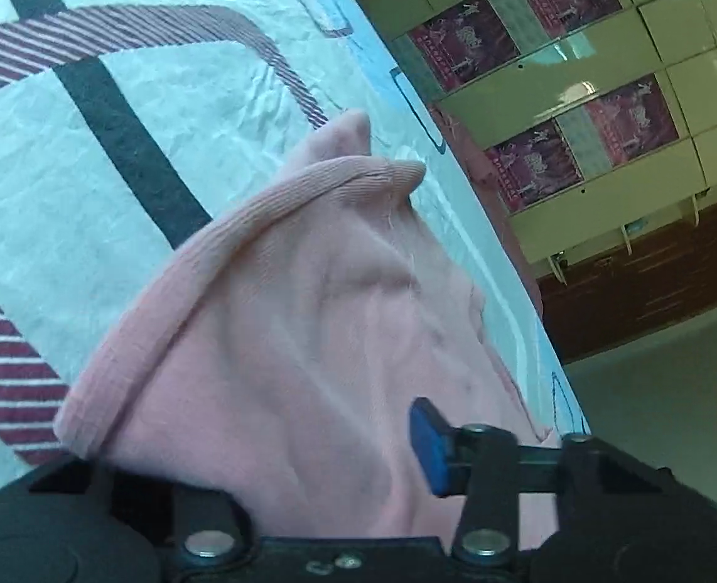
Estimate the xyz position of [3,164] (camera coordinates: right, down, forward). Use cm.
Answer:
(-9.2, -3.3, 9.3)

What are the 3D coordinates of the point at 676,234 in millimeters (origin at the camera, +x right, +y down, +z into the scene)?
(2241, -411, 2734)

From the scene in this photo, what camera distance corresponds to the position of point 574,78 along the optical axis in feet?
6.693

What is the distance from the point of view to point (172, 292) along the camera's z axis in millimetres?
98

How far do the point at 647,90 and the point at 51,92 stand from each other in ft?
8.613

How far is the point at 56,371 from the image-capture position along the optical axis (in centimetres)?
9.2

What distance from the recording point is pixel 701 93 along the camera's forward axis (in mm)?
1828

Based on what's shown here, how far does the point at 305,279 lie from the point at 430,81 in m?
2.372

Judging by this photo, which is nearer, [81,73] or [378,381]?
[81,73]

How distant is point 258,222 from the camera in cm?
14.3

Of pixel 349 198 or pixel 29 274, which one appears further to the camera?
pixel 349 198

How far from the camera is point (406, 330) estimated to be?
0.722ft

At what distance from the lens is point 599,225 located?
95.47 inches

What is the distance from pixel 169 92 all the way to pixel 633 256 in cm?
343.8

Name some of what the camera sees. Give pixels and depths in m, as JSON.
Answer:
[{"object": "pink cloth", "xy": [297, 312], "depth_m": 0.156}]

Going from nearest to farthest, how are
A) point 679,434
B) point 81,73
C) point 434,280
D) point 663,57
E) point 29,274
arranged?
point 29,274, point 81,73, point 434,280, point 663,57, point 679,434

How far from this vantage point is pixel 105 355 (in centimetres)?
7.9

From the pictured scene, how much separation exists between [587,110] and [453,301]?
7.637 ft
